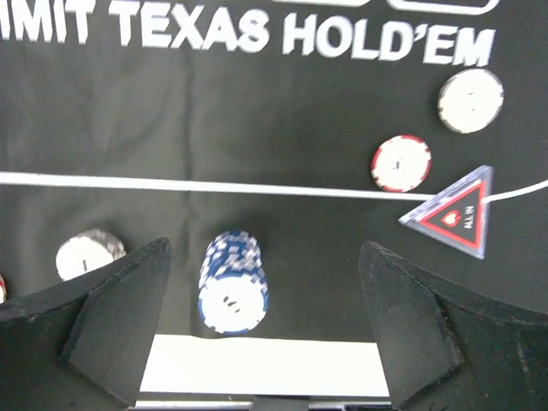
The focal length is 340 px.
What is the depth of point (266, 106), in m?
0.229
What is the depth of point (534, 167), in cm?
24.5
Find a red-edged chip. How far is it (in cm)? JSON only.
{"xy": [402, 160], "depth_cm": 23.5}
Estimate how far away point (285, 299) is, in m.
0.271
